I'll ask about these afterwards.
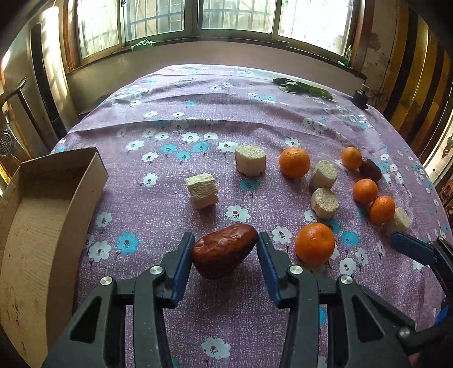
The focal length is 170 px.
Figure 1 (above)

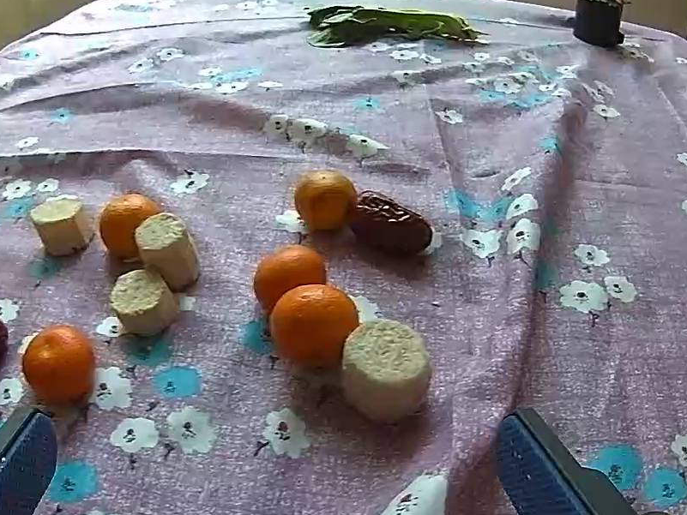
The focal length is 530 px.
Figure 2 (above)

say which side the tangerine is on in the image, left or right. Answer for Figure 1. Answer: Right.
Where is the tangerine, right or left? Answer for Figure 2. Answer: Left.
